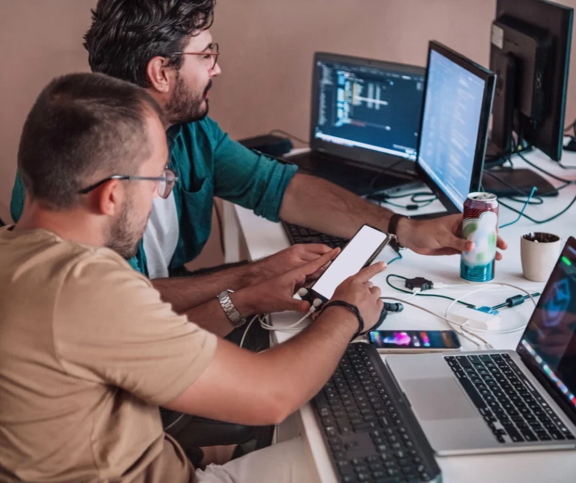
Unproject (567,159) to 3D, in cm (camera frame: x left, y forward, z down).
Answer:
(-90, 224, -27)

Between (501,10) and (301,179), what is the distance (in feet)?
2.61

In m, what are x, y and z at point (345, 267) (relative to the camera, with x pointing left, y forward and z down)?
(-0.12, 1.42, 0.05)

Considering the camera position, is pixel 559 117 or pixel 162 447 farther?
pixel 559 117

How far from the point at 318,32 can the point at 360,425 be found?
1869 mm

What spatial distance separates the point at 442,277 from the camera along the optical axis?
1540 millimetres

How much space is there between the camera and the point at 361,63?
2131 mm

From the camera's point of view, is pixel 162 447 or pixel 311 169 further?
pixel 311 169

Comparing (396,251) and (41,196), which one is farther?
(396,251)

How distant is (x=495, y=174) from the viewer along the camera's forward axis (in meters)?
2.06

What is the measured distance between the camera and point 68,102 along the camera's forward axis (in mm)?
1014

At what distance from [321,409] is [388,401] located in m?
0.11

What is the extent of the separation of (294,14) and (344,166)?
678mm

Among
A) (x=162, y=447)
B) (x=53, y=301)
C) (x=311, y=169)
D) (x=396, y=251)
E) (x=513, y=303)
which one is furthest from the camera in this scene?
(x=311, y=169)

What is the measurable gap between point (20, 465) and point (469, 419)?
2.14ft

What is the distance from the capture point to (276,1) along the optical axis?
2.51 meters

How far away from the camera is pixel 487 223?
56.7 inches

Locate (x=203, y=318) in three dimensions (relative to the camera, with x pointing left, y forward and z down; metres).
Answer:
(0.18, 1.44, 0.16)

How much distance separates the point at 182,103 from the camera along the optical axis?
175 cm

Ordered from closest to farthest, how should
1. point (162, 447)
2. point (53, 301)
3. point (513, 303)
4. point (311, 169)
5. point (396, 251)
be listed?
point (53, 301) → point (162, 447) → point (513, 303) → point (396, 251) → point (311, 169)

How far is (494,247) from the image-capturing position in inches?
58.0

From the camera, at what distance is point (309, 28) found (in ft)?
8.45

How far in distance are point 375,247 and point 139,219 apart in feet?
1.81
